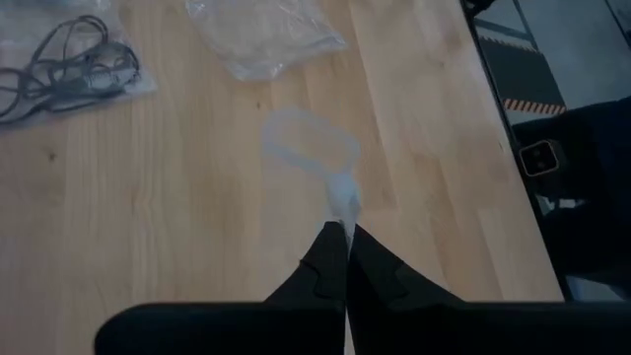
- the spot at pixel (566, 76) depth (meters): 2.324
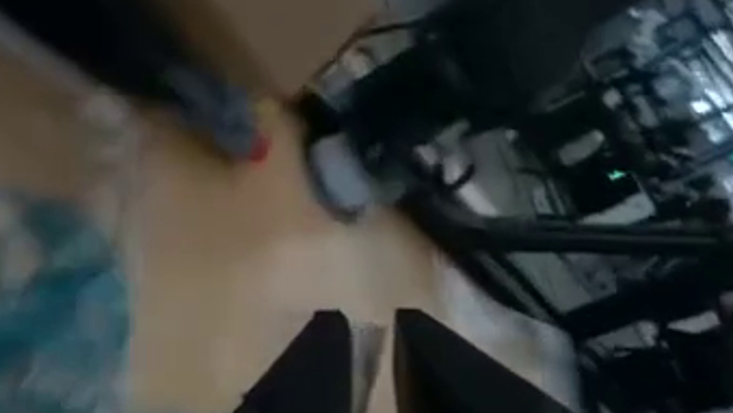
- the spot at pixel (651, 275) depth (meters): 0.733
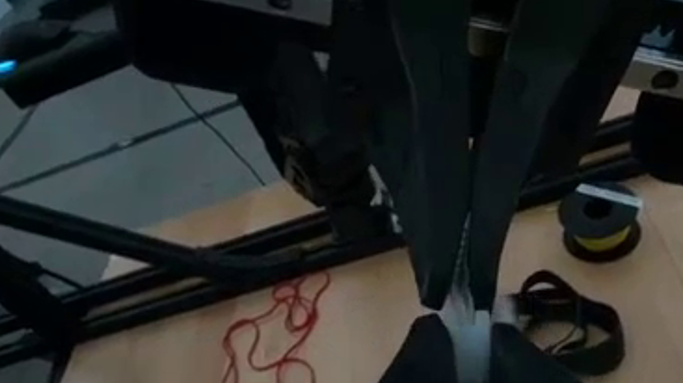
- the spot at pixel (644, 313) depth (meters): 0.446
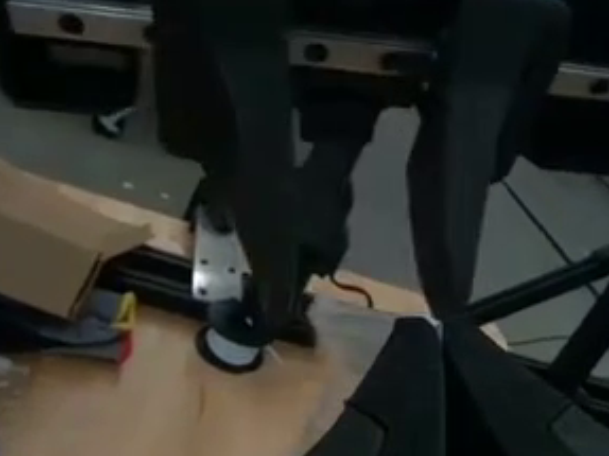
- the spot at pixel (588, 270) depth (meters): 0.711
